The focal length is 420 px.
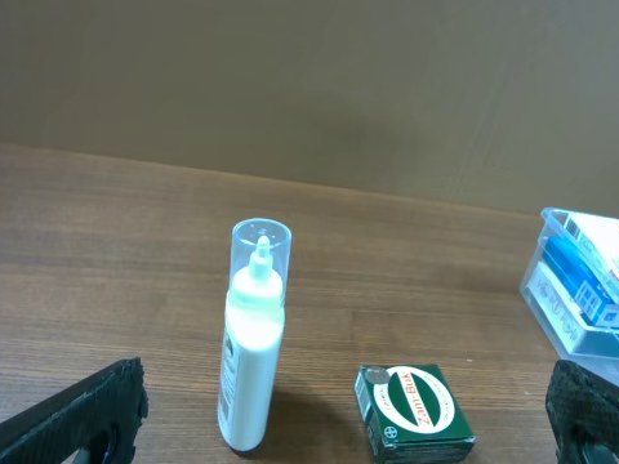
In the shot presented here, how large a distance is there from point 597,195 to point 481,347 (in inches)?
17.61

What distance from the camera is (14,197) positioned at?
472 millimetres

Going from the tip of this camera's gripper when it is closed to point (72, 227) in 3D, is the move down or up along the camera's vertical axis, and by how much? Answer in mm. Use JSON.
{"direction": "up", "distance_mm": 38}

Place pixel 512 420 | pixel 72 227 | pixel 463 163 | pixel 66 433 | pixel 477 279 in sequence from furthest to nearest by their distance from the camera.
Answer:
pixel 463 163, pixel 477 279, pixel 72 227, pixel 512 420, pixel 66 433

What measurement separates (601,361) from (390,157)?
0.367 metres

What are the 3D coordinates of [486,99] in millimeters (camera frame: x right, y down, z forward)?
(247, -184, 561)

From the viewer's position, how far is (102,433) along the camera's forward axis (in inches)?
3.33

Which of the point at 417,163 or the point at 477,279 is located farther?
the point at 417,163

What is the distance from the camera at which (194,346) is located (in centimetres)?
32.7

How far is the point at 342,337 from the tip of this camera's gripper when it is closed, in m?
0.269

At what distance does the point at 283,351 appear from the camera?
1.099 feet

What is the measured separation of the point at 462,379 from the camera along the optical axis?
0.331 metres

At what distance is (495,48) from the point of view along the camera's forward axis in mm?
526

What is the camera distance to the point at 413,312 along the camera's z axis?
1.310 feet

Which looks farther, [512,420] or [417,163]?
[417,163]

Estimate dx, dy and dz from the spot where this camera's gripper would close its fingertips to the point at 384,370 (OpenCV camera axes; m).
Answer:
(0.046, 0.066, 0.203)

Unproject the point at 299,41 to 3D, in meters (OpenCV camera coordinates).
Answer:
(-0.011, -0.237, 0.525)

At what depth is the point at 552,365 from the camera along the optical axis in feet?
1.182

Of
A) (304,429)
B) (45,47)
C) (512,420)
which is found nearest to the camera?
(304,429)

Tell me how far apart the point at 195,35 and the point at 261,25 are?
0.265 feet

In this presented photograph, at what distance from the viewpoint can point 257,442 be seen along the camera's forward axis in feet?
0.846

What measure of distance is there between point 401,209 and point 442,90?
0.564ft

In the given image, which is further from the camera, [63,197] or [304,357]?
[63,197]

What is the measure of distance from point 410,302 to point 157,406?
0.242 metres

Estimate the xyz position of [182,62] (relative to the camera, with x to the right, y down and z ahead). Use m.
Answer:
(-0.157, -0.211, 0.537)

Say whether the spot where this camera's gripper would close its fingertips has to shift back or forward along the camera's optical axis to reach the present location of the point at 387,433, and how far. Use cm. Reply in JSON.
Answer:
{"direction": "forward", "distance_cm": 15.7}

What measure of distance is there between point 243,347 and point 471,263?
1.198 feet
